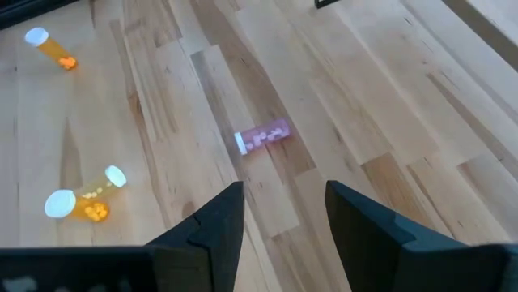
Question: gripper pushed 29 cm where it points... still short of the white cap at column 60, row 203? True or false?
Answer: false

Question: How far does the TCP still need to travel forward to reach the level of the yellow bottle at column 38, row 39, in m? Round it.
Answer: The gripper's remaining advance to be level with the yellow bottle at column 38, row 39 is 0.28 m.

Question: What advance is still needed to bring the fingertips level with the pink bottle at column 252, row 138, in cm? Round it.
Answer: The along-axis distance from the fingertips to the pink bottle at column 252, row 138 works out to 20 cm.

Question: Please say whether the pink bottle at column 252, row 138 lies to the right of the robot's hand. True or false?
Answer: false

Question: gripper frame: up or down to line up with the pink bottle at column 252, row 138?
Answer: For pointing at the pink bottle at column 252, row 138, the required vertical shift in gripper coordinates is down.

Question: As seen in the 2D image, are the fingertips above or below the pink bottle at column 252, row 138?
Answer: In the 2D image, the fingertips are below the pink bottle at column 252, row 138.

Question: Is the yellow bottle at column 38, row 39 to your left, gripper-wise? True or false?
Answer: true

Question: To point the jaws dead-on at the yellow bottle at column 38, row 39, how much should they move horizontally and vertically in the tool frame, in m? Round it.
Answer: The sideways and vertical offset from the gripper's axis to the yellow bottle at column 38, row 39 is 0.31 m left and 0.07 m up.

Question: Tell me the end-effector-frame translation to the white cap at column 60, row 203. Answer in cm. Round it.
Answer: In the end effector's frame, the offset from the fingertips to the white cap at column 60, row 203 is 21 cm left, 8 cm down and 12 cm forward.

